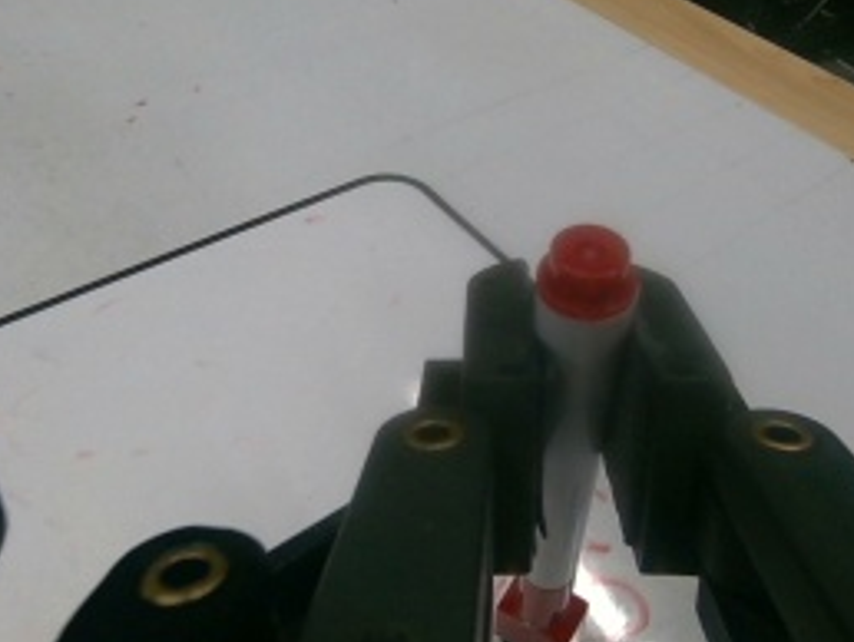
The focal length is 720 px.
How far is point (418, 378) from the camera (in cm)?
21.1
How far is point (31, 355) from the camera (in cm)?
20.6
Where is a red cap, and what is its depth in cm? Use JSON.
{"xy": [587, 279], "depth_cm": 8.3}
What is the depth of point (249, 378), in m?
0.206
